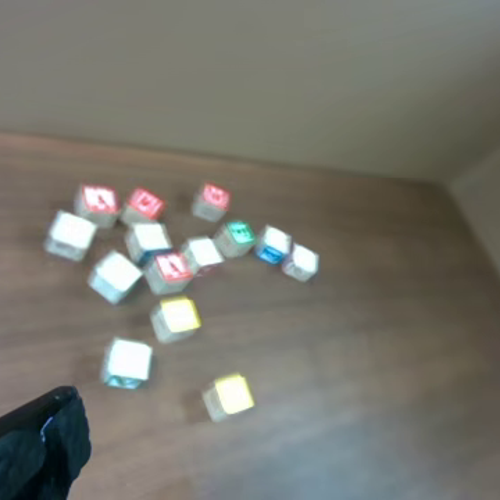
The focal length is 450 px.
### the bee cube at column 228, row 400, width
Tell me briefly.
Around 43mm, I'd say.

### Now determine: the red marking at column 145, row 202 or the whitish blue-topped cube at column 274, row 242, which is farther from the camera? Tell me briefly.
The whitish blue-topped cube is farther.

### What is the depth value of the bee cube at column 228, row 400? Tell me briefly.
The bee cube at column 228, row 400 sits about 412mm away.

